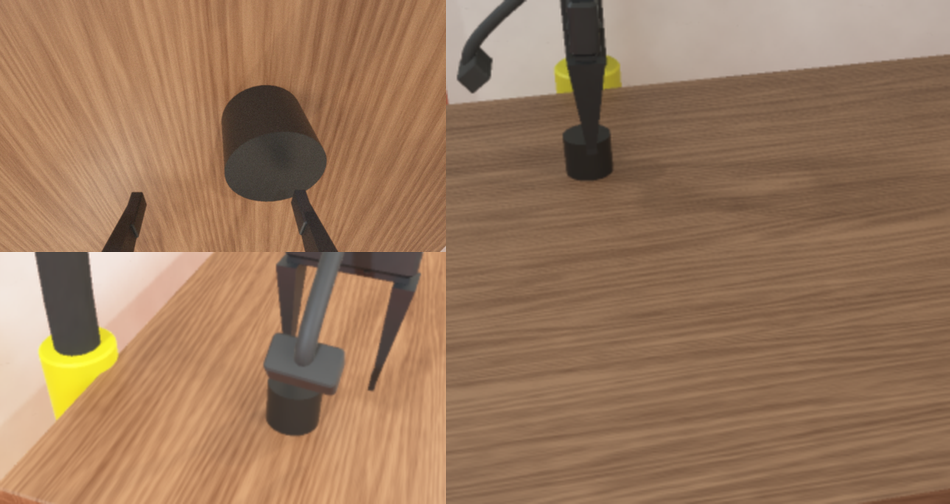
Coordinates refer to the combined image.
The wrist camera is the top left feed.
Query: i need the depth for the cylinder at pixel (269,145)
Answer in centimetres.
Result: The depth is 12.0 cm.
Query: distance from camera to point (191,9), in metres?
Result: About 0.123 m.
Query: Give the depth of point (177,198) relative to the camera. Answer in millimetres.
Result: Depth: 216 mm.
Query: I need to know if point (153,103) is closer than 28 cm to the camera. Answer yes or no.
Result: yes
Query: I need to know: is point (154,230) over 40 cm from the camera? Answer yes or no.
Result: no
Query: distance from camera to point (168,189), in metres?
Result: 0.208 m from the camera.
